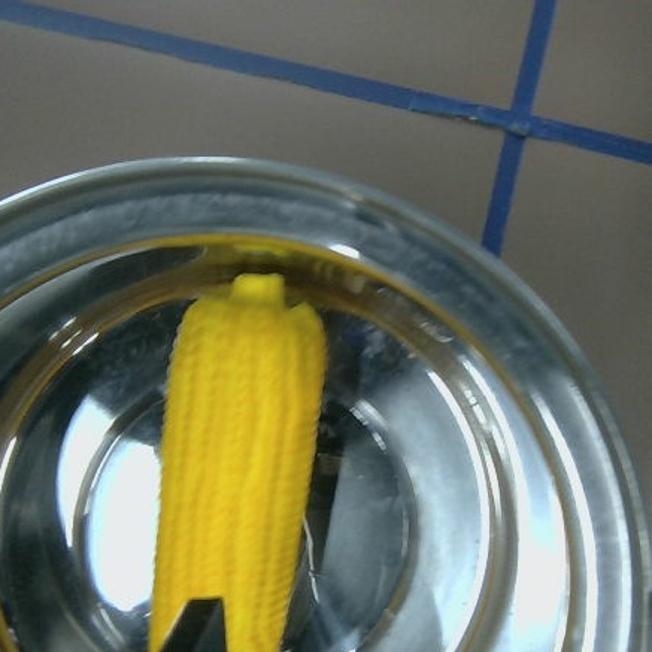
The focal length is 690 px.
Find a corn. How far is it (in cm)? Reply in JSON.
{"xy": [246, 372], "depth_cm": 22.3}
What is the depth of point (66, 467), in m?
0.27
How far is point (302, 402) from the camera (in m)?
0.23
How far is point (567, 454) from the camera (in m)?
0.20
